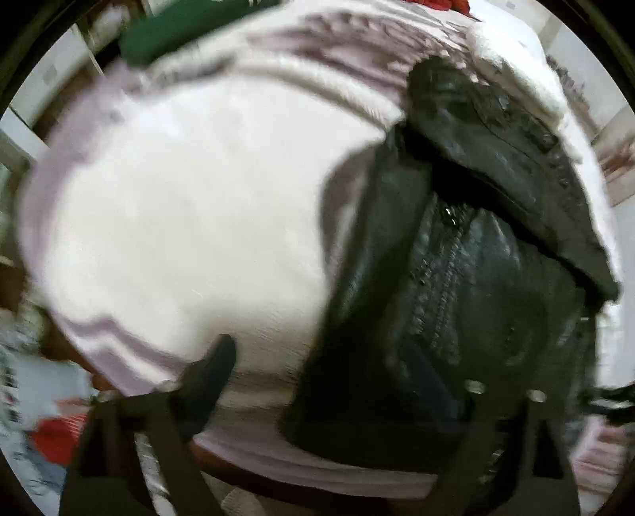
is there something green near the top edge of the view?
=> Yes, a dark green item is near the top, left of center.
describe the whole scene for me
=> A wide-angle, slightly blurry view looks over a bed with a fuzzy cream and purple cover. A shiny black jacket lies on the right side of it, with dark gripper parts along the bottom edge. Assorted items clutter the lower left, including something red.
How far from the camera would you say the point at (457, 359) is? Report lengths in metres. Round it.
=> 0.16m
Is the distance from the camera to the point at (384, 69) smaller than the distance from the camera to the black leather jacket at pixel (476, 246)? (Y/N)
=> N
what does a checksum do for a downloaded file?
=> It lets you check that the file wasn't corrupted or changed along the way.
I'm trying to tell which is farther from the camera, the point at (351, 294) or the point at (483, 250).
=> the point at (483, 250)
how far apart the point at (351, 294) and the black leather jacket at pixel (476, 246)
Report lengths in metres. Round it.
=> 0.13m
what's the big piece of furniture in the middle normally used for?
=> It's a bed, normally used for sleeping or resting.
